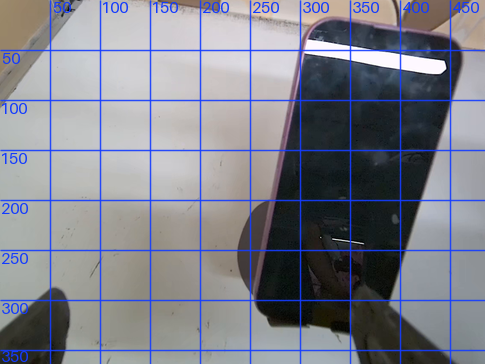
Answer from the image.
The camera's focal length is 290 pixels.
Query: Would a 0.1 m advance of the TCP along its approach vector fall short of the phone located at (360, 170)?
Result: No.
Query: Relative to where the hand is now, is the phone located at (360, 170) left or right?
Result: right
